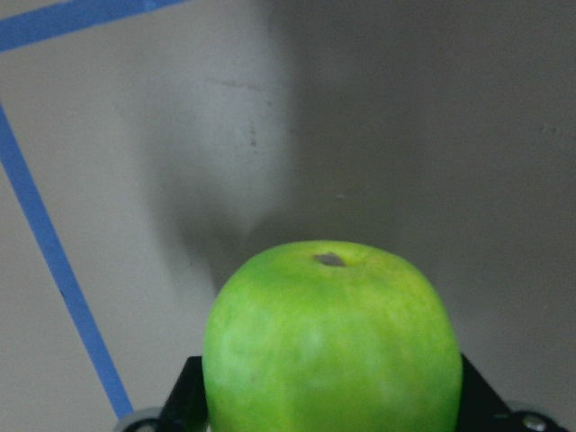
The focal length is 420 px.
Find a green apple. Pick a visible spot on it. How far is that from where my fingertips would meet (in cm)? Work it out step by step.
Where the fingertips would meet: at (322, 367), depth ≈ 16.0 cm
Green apple: at (333, 342), depth ≈ 11.3 cm
Forward = object depth - fingertip depth = 11.3 - 16.0 = -4.7 cm
Right of the fingertips ≈ -0.1 cm
Down from the fingertips ≈ -2.4 cm
Straight-line distance = √(forward² + right² + down²) = √((-4.7)² + (-0.1)² + (-2.4)²) = 5.3 cm
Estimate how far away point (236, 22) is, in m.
0.14
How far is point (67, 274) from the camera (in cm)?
17.3
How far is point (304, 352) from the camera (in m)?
0.11
